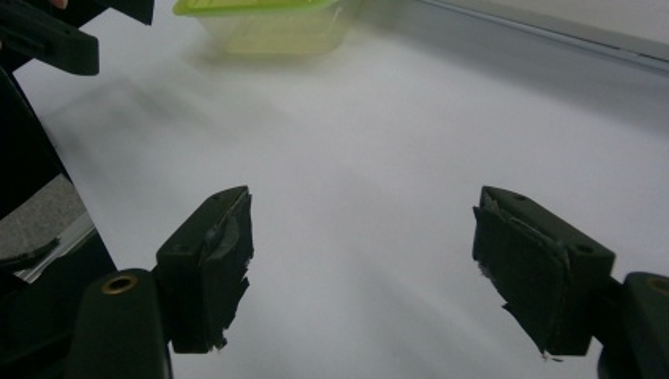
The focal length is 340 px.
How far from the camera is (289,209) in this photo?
0.214m

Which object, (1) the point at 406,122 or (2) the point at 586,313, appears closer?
(2) the point at 586,313

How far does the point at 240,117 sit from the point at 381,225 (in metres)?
0.146

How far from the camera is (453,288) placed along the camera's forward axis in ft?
0.544

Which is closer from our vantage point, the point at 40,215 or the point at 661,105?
the point at 661,105

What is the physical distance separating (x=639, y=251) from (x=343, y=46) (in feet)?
0.756

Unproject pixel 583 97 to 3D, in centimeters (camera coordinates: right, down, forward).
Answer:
(14.5, -5.4, 19.8)

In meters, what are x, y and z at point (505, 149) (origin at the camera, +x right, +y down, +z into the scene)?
(0.098, -0.023, 0.195)

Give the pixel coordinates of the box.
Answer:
(261, 21)

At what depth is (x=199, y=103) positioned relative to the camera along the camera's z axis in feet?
0.955

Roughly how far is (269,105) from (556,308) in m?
0.238

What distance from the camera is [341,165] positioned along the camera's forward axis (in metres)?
0.220

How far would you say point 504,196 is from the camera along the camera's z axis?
0.296 ft

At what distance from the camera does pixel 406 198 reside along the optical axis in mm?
196

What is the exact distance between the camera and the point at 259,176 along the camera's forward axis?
23.3cm

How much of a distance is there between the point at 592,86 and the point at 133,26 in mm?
450

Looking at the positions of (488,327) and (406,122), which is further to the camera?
(406,122)

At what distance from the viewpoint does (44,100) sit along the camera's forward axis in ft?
1.186
